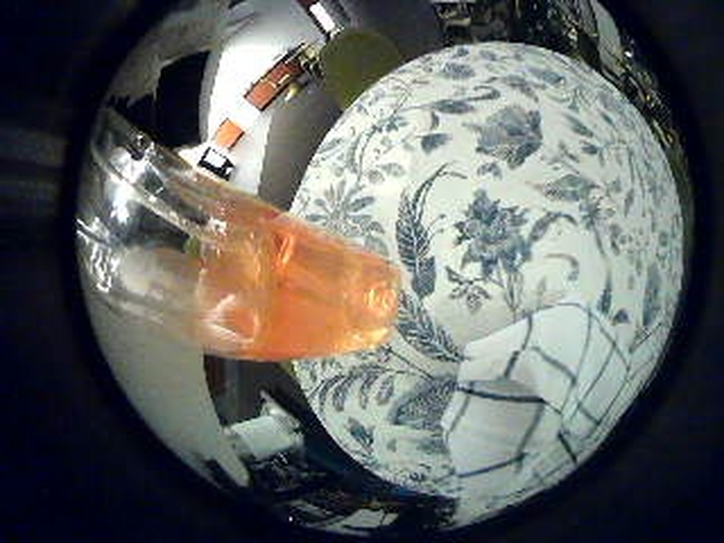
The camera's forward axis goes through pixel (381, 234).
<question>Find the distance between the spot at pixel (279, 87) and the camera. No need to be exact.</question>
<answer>Its depth is about 281 cm.</answer>
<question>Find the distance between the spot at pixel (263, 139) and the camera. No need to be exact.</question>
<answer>Its depth is about 262 cm.</answer>
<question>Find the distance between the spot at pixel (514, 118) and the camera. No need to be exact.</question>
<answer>Its depth is about 16 cm.</answer>
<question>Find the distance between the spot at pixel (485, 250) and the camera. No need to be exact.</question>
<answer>Its depth is about 14 cm.</answer>
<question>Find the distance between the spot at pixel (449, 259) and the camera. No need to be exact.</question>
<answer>Its depth is about 15 cm.</answer>
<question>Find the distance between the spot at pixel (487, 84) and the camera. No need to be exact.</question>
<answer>Its depth is about 19 cm.</answer>
